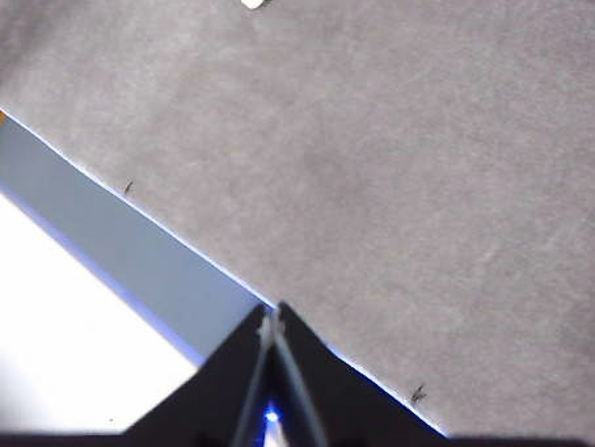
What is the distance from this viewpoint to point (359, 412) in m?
0.087

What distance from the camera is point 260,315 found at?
0.401 feet

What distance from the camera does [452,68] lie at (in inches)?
12.21

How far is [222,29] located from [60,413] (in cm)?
25.9

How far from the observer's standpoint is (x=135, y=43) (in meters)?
0.408

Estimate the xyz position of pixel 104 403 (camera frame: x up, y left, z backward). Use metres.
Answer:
(-0.104, 0.112, -0.343)

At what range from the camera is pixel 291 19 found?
0.359 m

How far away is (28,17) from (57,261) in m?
0.215

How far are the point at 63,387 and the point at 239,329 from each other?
0.940 feet

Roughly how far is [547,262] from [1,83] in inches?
16.24

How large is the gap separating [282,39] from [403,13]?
0.074 metres

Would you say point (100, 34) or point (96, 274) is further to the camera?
point (100, 34)

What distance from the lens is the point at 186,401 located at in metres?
0.088

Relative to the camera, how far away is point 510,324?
0.884 ft

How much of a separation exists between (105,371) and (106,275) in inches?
2.43

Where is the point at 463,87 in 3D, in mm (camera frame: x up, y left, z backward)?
(70, -85, -305)

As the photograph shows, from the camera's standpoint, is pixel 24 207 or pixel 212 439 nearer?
pixel 212 439

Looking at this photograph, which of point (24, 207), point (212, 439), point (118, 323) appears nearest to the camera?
point (212, 439)

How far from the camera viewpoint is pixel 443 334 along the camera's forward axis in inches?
11.00

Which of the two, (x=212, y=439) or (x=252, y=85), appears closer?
(x=212, y=439)

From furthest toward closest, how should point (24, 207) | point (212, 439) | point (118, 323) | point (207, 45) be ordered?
point (24, 207), point (207, 45), point (118, 323), point (212, 439)

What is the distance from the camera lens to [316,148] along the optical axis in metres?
0.331

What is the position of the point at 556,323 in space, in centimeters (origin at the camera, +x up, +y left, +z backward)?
(-4.3, -11.1, -26.3)
